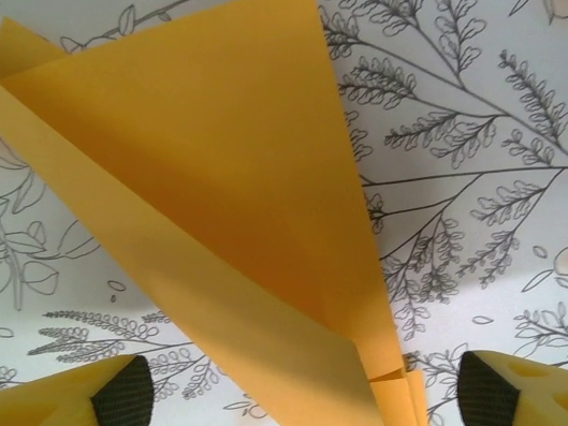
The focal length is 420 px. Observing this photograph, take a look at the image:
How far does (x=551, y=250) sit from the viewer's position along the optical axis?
0.108 metres

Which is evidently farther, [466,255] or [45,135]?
[466,255]

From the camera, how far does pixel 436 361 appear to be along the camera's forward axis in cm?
11.8

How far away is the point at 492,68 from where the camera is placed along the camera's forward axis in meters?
0.093

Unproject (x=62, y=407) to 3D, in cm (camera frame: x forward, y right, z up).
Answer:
(7.0, -3.7, -3.2)

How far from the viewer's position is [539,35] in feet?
0.299

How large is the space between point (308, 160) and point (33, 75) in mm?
61

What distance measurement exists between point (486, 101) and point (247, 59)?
56 mm

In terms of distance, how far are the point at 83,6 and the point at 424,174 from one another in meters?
0.084

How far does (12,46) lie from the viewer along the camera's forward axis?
0.091 metres

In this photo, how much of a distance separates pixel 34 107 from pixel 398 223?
0.087m

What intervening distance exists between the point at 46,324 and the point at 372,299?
0.282 ft

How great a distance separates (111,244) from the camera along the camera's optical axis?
0.099 metres

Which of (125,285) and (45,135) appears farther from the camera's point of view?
(125,285)

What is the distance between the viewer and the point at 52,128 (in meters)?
0.086

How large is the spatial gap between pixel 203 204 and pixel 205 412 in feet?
0.219

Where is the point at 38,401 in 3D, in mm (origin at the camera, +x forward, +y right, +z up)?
(72, -42, -33)

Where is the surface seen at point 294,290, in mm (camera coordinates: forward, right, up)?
(100, 3, -19)

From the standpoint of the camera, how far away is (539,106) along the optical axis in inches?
3.78

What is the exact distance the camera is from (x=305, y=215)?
3.75 inches
